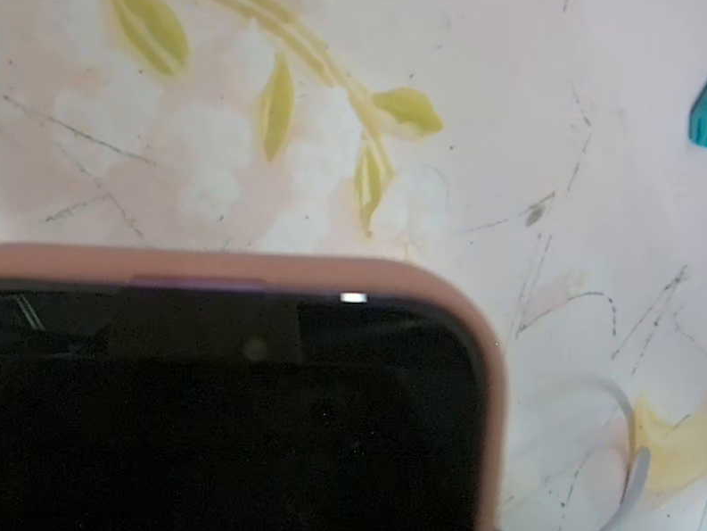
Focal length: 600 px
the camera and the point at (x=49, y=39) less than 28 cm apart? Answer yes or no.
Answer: Yes
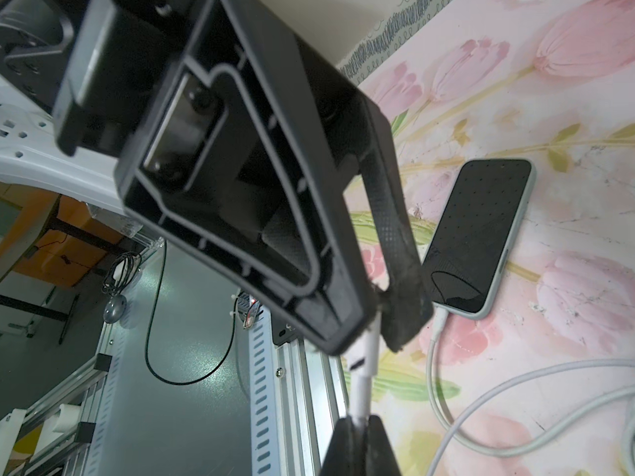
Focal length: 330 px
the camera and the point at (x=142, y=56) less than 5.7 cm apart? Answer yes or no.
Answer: No
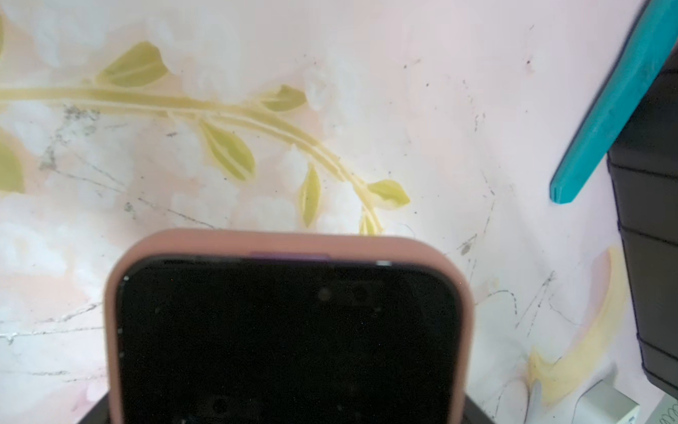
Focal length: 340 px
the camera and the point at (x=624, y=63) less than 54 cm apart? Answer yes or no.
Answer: Yes
